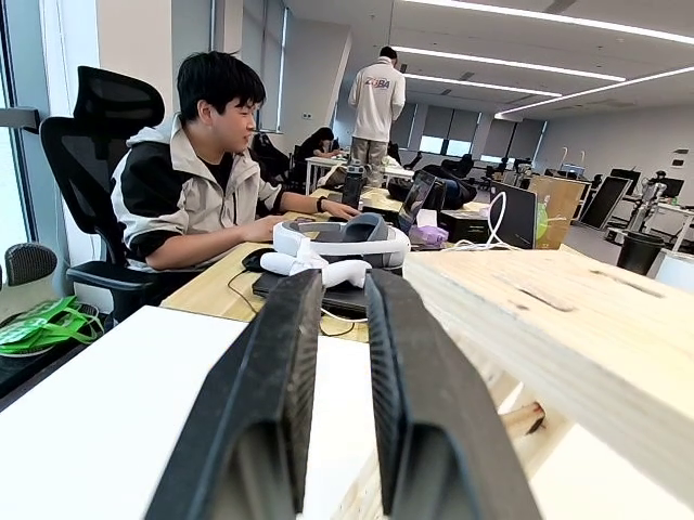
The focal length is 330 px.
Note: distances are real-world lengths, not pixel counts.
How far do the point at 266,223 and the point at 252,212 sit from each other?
141 mm

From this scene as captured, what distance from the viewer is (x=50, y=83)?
109.6 cm

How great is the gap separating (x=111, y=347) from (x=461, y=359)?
50.5 centimetres

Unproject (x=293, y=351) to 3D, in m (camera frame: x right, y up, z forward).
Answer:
(-0.010, -0.016, 0.062)

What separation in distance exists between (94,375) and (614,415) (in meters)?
0.48

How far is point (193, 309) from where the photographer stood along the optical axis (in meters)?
0.55

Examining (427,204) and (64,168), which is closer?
(64,168)

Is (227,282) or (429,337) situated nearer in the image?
(429,337)

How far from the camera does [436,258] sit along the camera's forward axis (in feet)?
0.59

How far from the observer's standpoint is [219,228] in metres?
0.97

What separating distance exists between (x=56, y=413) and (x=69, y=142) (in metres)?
0.87

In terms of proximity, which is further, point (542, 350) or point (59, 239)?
point (59, 239)

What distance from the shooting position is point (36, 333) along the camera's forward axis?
1.13m

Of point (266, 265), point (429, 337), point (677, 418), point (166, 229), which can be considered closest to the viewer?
point (429, 337)

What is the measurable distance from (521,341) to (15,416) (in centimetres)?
45.3

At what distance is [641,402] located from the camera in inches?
3.89

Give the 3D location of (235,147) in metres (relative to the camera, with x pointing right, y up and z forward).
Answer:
(-0.298, 0.330, 0.902)

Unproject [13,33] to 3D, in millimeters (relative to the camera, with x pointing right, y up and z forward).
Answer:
(-1134, 806, 1066)

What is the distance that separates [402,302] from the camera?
74 mm

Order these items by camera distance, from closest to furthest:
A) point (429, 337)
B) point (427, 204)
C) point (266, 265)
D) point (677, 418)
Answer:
point (429, 337) < point (677, 418) < point (266, 265) < point (427, 204)

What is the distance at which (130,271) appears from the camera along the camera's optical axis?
0.87 metres

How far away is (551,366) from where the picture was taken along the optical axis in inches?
4.69

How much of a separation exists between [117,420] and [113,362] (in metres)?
0.10
